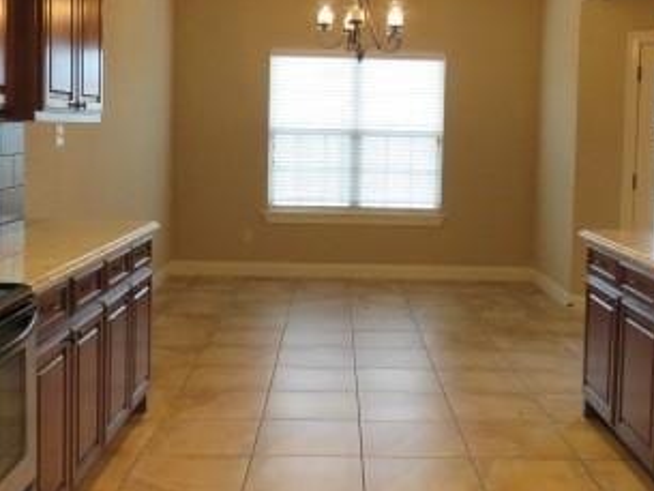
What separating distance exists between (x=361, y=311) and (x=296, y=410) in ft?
7.37

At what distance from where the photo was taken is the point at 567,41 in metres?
6.65

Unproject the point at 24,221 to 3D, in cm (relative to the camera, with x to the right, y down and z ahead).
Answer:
(-142, -12, 409)

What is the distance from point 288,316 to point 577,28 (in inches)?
122

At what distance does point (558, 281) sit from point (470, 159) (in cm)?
146

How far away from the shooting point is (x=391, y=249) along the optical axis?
7793mm

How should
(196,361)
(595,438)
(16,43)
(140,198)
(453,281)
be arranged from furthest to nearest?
1. (453,281)
2. (140,198)
3. (196,361)
4. (595,438)
5. (16,43)

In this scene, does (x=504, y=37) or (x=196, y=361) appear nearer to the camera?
(x=196, y=361)

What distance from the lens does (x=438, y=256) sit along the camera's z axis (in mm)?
7788

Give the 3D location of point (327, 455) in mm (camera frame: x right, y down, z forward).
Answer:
(5, 884, 3673)

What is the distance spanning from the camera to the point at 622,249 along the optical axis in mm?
3507

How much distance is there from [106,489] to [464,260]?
4978 mm

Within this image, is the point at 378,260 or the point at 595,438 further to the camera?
the point at 378,260

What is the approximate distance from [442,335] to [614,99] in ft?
7.56

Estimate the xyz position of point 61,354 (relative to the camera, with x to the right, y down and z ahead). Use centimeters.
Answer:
(-87, 35, 288)

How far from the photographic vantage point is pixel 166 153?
24.4ft

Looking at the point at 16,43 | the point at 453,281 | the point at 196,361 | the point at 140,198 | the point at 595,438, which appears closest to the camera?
the point at 16,43

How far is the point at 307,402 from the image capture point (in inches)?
172

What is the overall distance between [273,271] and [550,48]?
3173 millimetres

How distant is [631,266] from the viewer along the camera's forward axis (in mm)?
3473

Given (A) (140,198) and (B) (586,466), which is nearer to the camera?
(B) (586,466)

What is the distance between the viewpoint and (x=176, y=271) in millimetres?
7809

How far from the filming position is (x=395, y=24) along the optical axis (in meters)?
5.62
